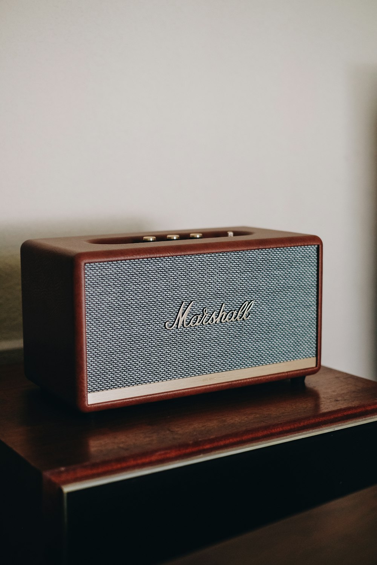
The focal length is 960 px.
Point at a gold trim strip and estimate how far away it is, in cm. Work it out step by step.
Pixel: (198, 380)
Edges: (88, 399), (314, 362)
Span in pixels = sqrt((314 - 88)**2 + (399 - 362)**2) = 229 px
Actual span ~ 30.3 cm
Depth = focal length * actual span / span in pixels = 960 * 30.3 / 229 = 127.0 cm
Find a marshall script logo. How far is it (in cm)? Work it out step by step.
Pixel: (209, 317)
Edges: (165, 322), (250, 310)
Span in pixels = sqrt((250 - 165)**2 + (322 - 310)**2) = 86 px
Actual span ~ 11.3 cm
Depth = focal length * actual span / span in pixels = 960 * 11.3 / 86 = 126.1 cm
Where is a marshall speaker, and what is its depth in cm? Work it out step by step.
Pixel: (170, 313)
Edges: (25, 325), (319, 300)
Span in pixels = sqrt((319 - 25)**2 + (325 - 300)**2) = 295 px
Actual span ~ 38.4 cm
Depth = focal length * actual span / span in pixels = 960 * 38.4 / 295 = 125.0 cm
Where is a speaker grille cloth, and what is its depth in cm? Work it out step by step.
Pixel: (208, 284)
Edges: (86, 332), (315, 295)
Span in pixels = sqrt((315 - 86)**2 + (332 - 295)**2) = 232 px
Actual span ~ 30.2 cm
Depth = focal length * actual span / span in pixels = 960 * 30.2 / 232 = 125.0 cm
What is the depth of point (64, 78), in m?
1.526
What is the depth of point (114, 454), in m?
1.119
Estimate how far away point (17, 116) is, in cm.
149.3
